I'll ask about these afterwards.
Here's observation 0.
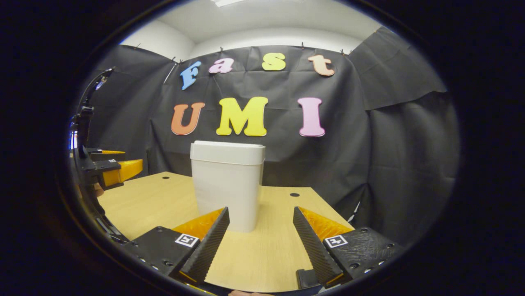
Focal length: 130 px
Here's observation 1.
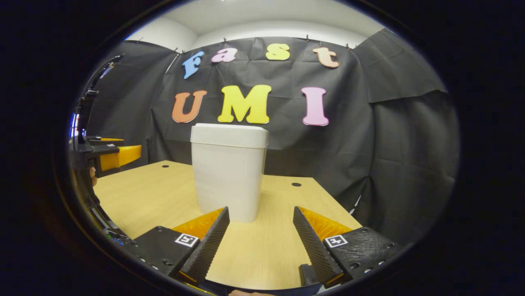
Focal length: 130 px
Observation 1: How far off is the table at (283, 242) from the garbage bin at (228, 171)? Approx. 25.0 centimetres.
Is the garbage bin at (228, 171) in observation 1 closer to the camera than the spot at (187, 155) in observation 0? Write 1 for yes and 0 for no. 1
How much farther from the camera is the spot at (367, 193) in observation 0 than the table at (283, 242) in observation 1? 41.3 centimetres.
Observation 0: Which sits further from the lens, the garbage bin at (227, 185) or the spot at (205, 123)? The spot at (205, 123).
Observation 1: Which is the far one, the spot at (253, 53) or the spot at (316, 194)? The spot at (253, 53).
